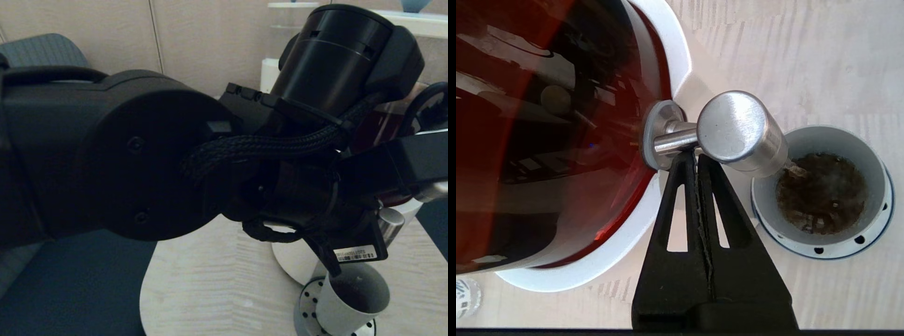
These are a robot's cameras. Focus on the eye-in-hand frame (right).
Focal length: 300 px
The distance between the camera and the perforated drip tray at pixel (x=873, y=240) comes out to 264 mm.
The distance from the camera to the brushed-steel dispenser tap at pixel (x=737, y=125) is 96 mm.
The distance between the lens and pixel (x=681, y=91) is 151 mm.
